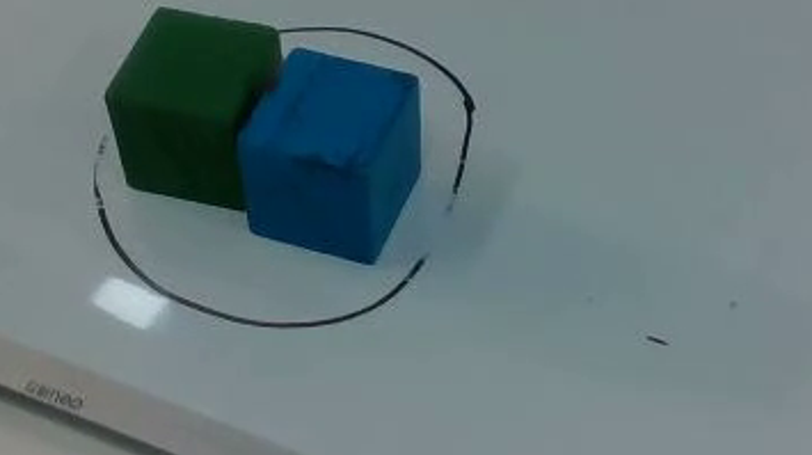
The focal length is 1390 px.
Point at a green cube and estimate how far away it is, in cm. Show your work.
Position in the image: (195, 72)
Edges: (164, 193), (208, 18)
Apparent size = sqrt((208 - 164)^2 + (193 - 18)^2) = 180 px
Real size: about 6.5 cm
Distance from the camera = focal length * real size / apparent size = 1390 * 6.5 / 180 = 50.2 cm
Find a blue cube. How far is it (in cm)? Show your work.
Position in the image: (332, 136)
Edges: (305, 248), (354, 62)
Apparent size = sqrt((354 - 305)^2 + (248 - 62)^2) = 192 px
Real size: about 6.7 cm
Distance from the camera = focal length * real size / apparent size = 1390 * 6.7 / 192 = 48.5 cm
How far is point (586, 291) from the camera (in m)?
0.48
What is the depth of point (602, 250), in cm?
49.0
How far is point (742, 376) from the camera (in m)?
0.45
